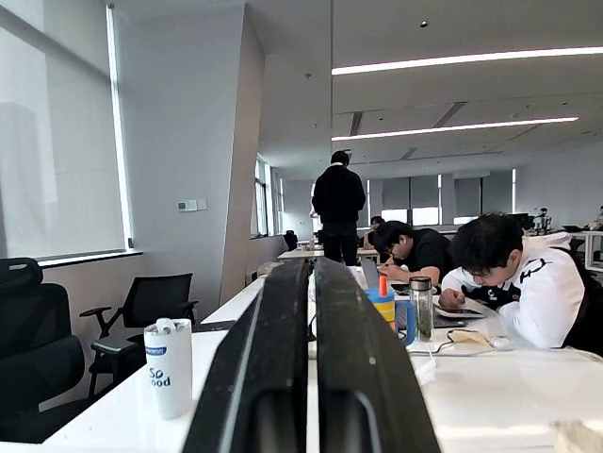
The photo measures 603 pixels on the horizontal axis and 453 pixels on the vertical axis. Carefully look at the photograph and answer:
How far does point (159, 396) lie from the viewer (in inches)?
21.73

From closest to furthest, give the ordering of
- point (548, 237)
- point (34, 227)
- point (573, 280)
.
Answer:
point (573, 280), point (548, 237), point (34, 227)

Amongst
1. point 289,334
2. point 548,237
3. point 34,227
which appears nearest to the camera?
point 289,334

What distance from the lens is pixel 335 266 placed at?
0.274 ft

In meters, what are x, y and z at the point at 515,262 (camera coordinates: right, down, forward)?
(0.678, 0.050, 0.931)

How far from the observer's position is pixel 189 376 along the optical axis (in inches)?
22.78

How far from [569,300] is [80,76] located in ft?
9.79

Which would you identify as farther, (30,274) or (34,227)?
(34,227)

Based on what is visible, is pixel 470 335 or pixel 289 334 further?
pixel 470 335

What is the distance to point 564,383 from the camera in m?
0.58

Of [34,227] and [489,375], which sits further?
[34,227]

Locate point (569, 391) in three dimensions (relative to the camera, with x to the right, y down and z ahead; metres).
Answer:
(0.519, 0.285, 0.557)

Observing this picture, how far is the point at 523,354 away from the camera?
727 mm

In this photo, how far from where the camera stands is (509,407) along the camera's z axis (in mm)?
528

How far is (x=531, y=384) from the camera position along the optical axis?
0.59m

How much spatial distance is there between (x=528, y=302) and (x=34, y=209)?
2.45 m

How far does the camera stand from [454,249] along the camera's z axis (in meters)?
0.99

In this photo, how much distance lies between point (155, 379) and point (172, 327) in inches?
3.94

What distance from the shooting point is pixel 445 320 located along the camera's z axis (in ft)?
3.28

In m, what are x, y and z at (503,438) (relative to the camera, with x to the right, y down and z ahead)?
(0.312, 0.304, 0.451)

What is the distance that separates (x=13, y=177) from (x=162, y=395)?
183.2cm

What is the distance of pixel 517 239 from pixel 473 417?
25.58 inches

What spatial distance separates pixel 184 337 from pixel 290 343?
1.914ft
